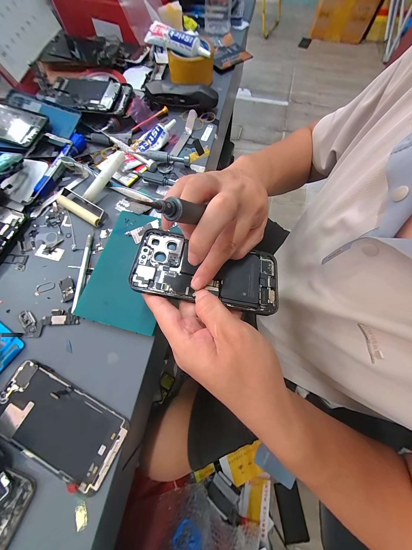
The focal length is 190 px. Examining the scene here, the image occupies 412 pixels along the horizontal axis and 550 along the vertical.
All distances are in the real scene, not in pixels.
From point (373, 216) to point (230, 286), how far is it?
15.0 cm

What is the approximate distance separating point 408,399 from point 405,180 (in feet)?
0.55

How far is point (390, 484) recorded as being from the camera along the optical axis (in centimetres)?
18.4

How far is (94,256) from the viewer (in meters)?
0.29

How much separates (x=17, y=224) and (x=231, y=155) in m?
0.84

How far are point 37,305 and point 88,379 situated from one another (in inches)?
5.00

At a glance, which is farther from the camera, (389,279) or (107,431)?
(107,431)

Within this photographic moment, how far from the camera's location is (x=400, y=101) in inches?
7.78

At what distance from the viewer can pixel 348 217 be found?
8.34 inches

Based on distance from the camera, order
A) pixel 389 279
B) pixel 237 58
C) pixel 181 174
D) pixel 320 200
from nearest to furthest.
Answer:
1. pixel 389 279
2. pixel 320 200
3. pixel 181 174
4. pixel 237 58

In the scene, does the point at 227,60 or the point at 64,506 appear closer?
the point at 64,506

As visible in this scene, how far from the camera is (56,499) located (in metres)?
0.20

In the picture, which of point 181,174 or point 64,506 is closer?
point 64,506

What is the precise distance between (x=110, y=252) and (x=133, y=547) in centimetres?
75.7

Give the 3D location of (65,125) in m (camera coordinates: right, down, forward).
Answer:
(-0.264, -0.282, 0.364)

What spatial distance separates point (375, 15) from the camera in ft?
5.10

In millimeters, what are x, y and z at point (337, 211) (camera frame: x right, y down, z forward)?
(155, -74, 228)

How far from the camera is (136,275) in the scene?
200 millimetres

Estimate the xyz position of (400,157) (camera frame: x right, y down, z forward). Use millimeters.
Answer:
(160, -96, 160)

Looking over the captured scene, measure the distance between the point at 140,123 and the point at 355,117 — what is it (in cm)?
35.5

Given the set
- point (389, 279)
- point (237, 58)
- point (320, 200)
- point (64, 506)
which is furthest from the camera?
point (237, 58)

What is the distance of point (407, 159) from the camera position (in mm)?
155

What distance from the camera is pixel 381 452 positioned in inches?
8.33
